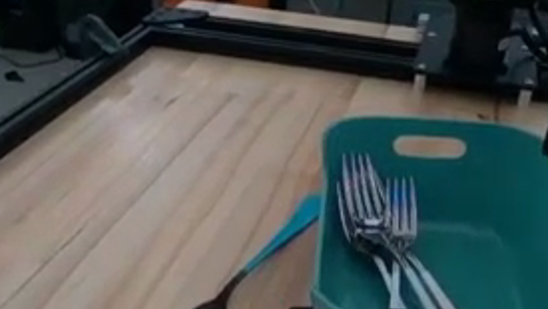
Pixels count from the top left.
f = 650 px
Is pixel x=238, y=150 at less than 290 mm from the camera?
nope
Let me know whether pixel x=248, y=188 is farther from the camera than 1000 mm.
nope
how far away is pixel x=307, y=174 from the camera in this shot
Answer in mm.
528 mm
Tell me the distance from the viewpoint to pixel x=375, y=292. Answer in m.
0.394 m
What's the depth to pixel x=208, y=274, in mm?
413 mm
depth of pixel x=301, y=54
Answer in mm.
732 mm
